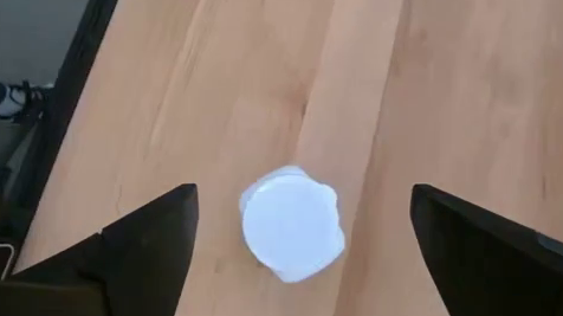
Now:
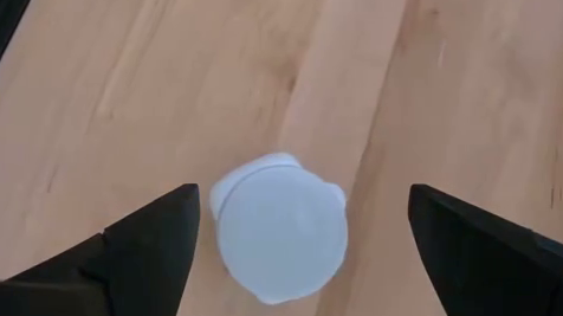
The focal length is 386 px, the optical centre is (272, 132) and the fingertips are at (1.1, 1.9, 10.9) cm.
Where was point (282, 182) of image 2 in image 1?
[289, 185]
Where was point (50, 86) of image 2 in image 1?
[112, 128]
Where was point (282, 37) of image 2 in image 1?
[294, 68]
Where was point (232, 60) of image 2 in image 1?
[253, 92]
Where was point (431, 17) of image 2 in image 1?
[419, 39]
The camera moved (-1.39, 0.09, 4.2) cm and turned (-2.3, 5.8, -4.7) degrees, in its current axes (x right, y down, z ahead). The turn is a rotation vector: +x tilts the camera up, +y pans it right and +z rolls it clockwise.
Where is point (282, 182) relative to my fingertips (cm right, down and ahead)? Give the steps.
In image 1: (289, 185)
Lens distortion: small
Corrected for the turn = (289, 185) rotated by (2.3, -5.8, 4.7) degrees = (246, 169)
Disparity in x = 246 − 282 = -36 px
Pixels from centre = 246 − 272 = -26 px
Depth = (focal length × move right − pixels from centre × move ahead) ÷ disparity = (386 × (-1.39) − (-26) × 4.2) ÷ (-36) = (-536.54 − (-109.2)) ÷ (-36) = -427.34 ÷ (-36) = 11.9 cm
Right of the camera = (x − centre x) × depth ÷ focal length = (282 − 272) × 11.9 ÷ 386 = 0.3 cm
Down from the camera = (y − centre y) × depth ÷ focal length = (182 − 132) × 11.9 ÷ 386 = 1.5 cm
From the fingertips = (right, down, depth) − fingertips = (0.3, 1.5, 11.9) − (1.1, 1.9, 10.9) = (-0.8, -0.4, 1.0) cm
Would closing now pinch that exact spot? maybe
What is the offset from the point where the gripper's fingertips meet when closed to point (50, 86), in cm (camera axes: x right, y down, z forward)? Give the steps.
In image 1: (112, 128)
Lens distortion: small, but there's too little parallax to triangulate reliably
Depth by eye ≈ 19.7 cm
Right of the camera = (x − centre x) × depth ÷ focal length = (50 − 272) × 19.7 ÷ 386 = -11.3 cm
Down from the camera = (y − centre y) × depth ÷ focal length = (86 − 132) × 19.7 ÷ 386 = -2.3 cm
From the fingertips = (right, down, depth) − fingertips = (-11.3, -2.3, 19.7) − (1.1, 1.9, 10.9) = (-12.4, -4.2, 8.8) cm
Would closing now pinch that exact spot? no
